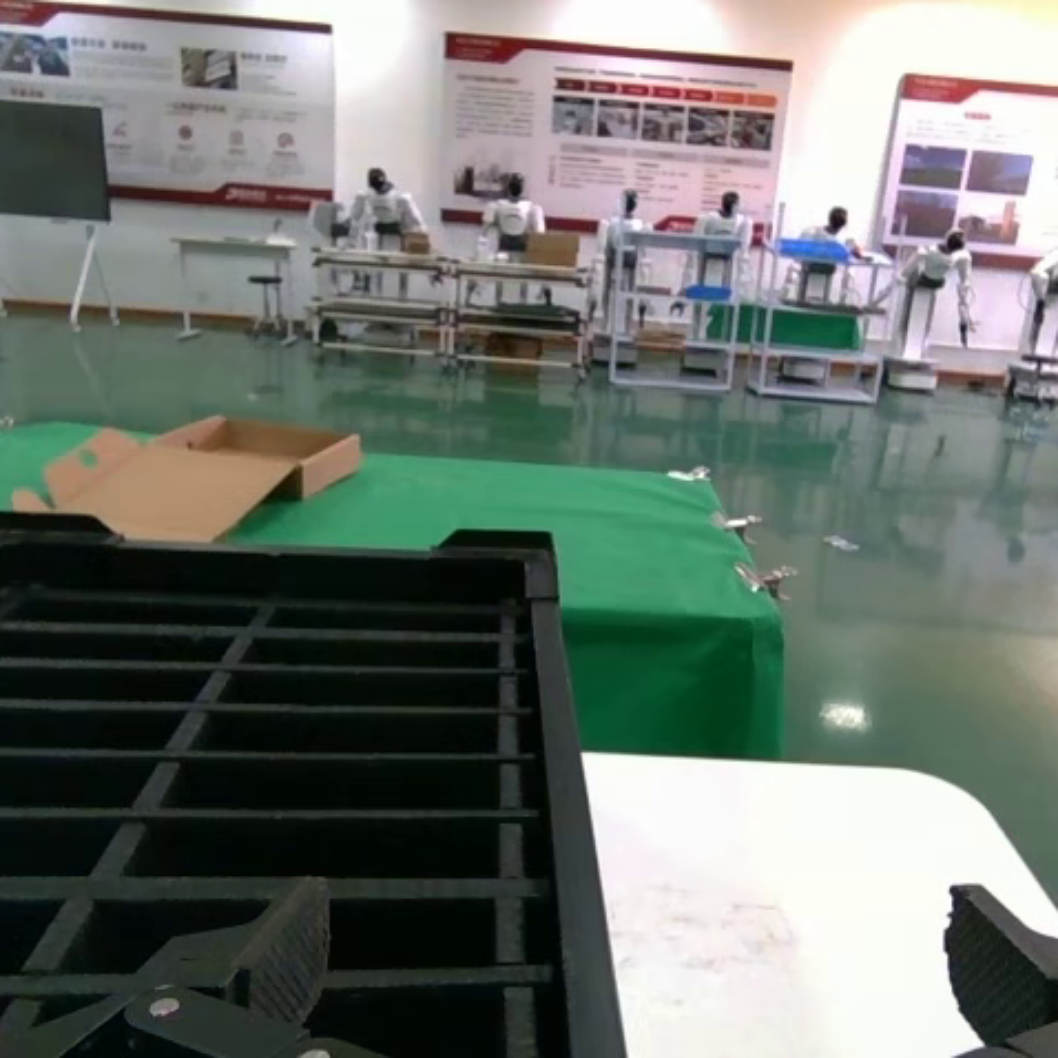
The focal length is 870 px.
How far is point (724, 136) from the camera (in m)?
6.412
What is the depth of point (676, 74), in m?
6.338
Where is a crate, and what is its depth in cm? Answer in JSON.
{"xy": [129, 735], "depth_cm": 38.4}
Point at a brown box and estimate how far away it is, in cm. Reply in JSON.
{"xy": [317, 454], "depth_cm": 121.0}
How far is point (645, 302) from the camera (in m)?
6.206
